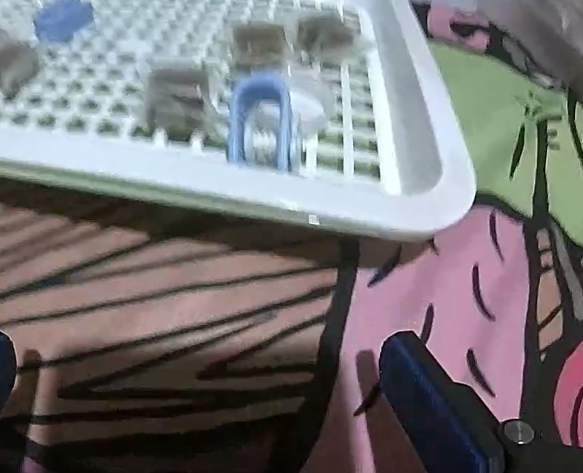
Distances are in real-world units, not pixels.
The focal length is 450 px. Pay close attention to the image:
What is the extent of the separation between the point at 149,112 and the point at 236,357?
105 mm

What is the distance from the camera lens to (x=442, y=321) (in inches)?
6.06

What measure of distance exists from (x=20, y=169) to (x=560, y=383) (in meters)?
0.21

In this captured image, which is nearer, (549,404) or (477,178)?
(549,404)

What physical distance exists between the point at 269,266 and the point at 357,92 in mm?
112

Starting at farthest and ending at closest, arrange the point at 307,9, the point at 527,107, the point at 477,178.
the point at 307,9 → the point at 527,107 → the point at 477,178

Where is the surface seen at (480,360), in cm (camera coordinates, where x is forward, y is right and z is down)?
(14.6, 6.9, 4.4)

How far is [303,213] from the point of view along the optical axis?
0.432 ft

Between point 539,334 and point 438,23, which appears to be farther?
point 438,23

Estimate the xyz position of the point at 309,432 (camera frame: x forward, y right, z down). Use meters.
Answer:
(0.124, 0.007, 0.058)

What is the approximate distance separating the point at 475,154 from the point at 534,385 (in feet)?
0.40

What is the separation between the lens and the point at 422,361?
0.336 ft

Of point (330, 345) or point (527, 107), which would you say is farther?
point (527, 107)

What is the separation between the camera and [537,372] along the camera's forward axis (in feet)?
0.47

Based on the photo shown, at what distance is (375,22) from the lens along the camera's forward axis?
0.28 m

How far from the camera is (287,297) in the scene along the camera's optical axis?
0.498 ft

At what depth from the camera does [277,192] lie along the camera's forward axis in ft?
0.43

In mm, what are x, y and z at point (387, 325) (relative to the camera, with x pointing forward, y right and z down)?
(150, 33, 30)

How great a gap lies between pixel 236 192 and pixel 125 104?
0.314ft

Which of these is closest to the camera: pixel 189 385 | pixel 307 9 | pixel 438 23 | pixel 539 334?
pixel 189 385

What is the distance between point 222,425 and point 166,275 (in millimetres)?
56

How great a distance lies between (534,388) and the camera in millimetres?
141

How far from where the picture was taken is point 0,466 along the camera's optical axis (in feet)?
0.32
